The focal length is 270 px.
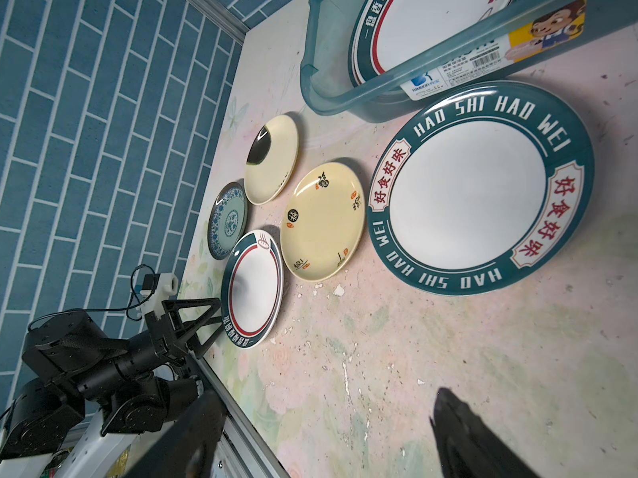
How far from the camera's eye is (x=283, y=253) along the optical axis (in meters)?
0.40

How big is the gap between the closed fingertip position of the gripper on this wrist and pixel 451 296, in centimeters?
19.5

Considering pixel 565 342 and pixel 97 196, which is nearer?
pixel 565 342

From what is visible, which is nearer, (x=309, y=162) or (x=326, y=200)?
(x=326, y=200)

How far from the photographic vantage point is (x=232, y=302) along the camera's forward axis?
19.44 inches

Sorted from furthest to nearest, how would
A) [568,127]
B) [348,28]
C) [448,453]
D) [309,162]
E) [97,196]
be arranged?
[97,196] > [309,162] > [348,28] > [568,127] > [448,453]

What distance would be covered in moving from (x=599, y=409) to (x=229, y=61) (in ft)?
2.94

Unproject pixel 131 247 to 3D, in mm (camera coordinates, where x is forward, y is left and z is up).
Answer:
(661, 464, -21)

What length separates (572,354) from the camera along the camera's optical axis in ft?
0.61

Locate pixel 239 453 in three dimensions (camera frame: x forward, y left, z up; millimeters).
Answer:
(397, 120, -303)

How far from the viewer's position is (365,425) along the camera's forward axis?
0.904 ft

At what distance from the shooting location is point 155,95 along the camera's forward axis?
643 mm

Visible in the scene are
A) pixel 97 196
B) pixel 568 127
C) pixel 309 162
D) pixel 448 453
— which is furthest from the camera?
pixel 97 196

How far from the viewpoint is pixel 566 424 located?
180 millimetres

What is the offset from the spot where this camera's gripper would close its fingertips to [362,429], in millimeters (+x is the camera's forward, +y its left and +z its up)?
(183, -45, -132)

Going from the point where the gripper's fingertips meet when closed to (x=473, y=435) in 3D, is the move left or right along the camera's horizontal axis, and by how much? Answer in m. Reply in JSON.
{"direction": "right", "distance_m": 0.041}

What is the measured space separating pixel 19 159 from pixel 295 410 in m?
0.67

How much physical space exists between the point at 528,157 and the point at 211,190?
0.63 metres

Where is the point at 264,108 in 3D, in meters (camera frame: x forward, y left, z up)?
(0.565, 0.113, 0.252)

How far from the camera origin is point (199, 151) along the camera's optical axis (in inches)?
28.64

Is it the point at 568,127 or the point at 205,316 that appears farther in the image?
the point at 205,316

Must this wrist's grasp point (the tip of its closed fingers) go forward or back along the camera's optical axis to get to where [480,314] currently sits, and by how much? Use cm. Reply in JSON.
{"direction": "forward", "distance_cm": 13.4}

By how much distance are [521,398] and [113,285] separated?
2.600ft

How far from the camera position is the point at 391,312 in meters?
0.28

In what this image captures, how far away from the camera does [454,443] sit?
0.08 m

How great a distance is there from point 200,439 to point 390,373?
0.753ft

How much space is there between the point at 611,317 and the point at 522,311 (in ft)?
0.16
